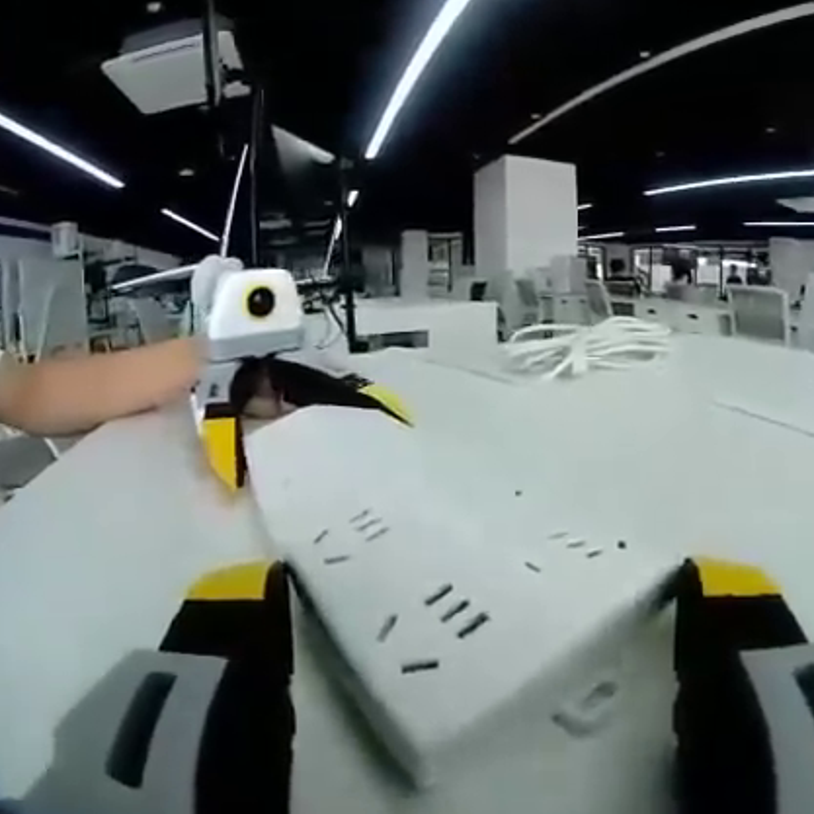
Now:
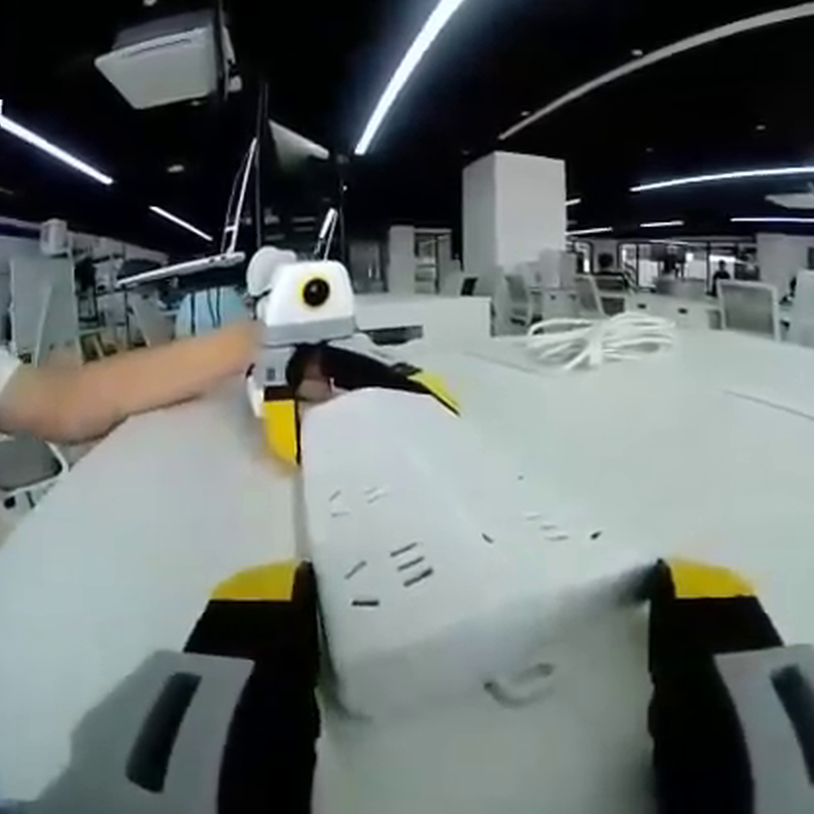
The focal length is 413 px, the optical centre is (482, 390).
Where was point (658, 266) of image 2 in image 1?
[671, 271]
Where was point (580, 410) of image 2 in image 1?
[547, 426]
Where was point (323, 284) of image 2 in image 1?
[267, 293]
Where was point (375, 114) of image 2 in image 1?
[384, 118]
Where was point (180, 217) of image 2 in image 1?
[192, 221]
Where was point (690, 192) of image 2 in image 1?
[701, 196]
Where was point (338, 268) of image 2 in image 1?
[286, 276]
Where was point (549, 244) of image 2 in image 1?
[560, 249]
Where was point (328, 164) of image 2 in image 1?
[331, 169]
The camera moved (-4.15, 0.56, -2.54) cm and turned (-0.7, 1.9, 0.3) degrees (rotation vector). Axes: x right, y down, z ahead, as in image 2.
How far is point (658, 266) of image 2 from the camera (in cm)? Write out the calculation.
In image 1: (671, 271)
Lens distortion: too large to triangulate
Depth ≈ 487.0 cm
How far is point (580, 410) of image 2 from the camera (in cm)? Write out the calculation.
In image 1: (547, 426)
Lens distortion: small
Without the rotation = (547, 426) rotated by (0.7, -1.9, -0.3) degrees = (533, 420)
Disparity in x = 533 − 580 = -47 px
Pixels from centre = 533 − 482 = 51 px
Depth = (focal length × move right − pixels from centre × move ahead) ÷ disparity = (413 × (-4.15) − 51 × (-2.54)) ÷ (-47) = (-1713.95 − (-129.54)) ÷ (-47) = -1584.41 ÷ (-47) = 33.7 cm
